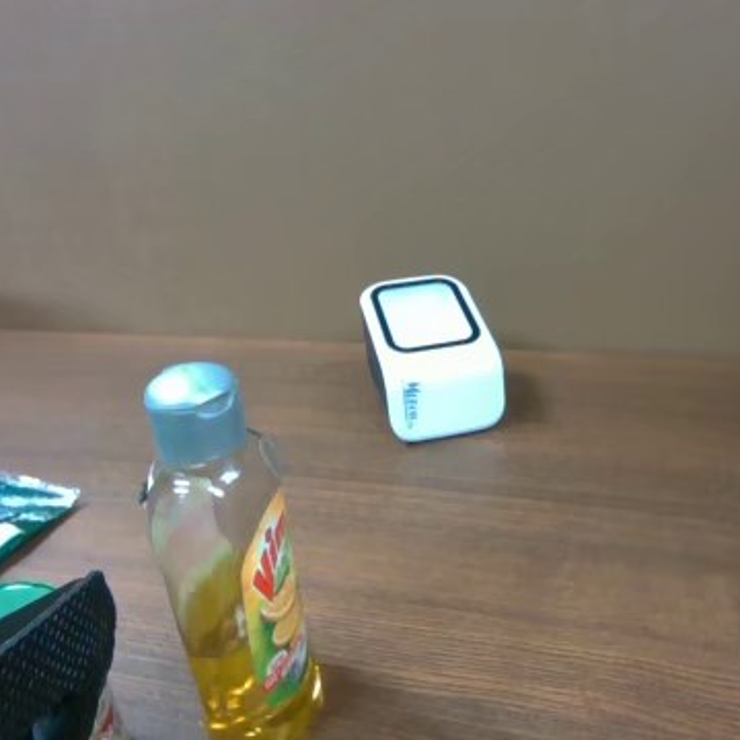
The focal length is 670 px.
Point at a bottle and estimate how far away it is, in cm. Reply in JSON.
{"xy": [220, 535], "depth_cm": 22.8}
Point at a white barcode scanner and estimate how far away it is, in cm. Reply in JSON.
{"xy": [434, 356], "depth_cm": 48.3}
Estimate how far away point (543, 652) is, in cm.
31.7
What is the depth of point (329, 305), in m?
0.657
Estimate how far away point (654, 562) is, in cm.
36.9
